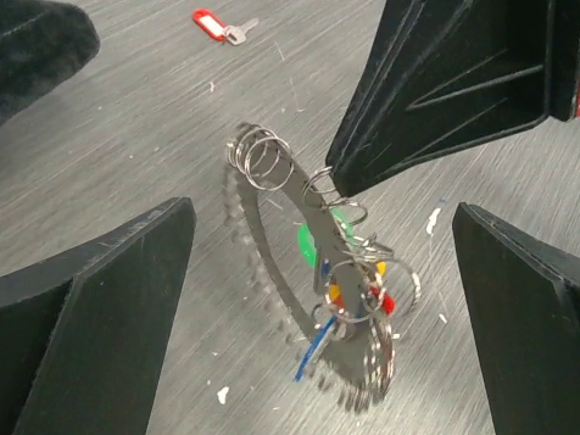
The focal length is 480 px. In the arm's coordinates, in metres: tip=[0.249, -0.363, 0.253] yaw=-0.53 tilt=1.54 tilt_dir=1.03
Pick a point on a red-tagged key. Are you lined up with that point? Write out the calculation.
Red-tagged key: at (205, 18)
Spot straight below the gripper: (232, 380)
Offset right in the picture ≈ -0.077 m
Offset up in the picture ≈ 0.350 m
Picture right, in the arm's axes = (cos(yaw), sin(yaw)) = (cos(-0.53), sin(-0.53)) = (0.863, -0.506)
Picture up, in the arm's axes = (-sin(yaw), cos(yaw)) = (0.506, 0.863)
Move = offset right × picture right + offset up × picture up = -0.077 × (0.863, -0.506) + 0.350 × (0.506, 0.863) = (0.111, 0.341) m
Target = tip + move = (0.249, -0.363) + (0.111, 0.341) = (0.360, -0.022) m
Length of the move = √(0.111² + 0.341²) = 0.359 m
Lined up (within 0.02 m)? 0.359 ≥ 0.02, so no
